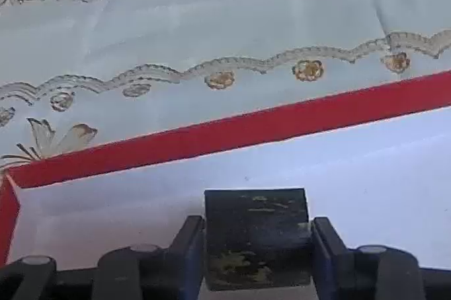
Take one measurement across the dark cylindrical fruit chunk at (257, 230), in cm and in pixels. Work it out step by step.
Real size ≈ 3.0 cm
Edge pixels: (257, 190), (259, 289)
Size in pixels = √((259 - 257)² + (289 - 190)²) = 99 px
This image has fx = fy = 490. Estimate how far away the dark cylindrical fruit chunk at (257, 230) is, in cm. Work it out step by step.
Distance from the camera = focal length · real size / size in pixels = 490 · 3.0 / 99 = 14.8 cm
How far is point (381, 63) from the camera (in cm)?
28.0
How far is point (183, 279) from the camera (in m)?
0.099
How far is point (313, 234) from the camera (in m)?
0.136
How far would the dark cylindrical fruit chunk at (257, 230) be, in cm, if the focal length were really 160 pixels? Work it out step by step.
Distance from the camera = focal length · real size / size in pixels = 160 · 3.0 / 99 = 4.8 cm
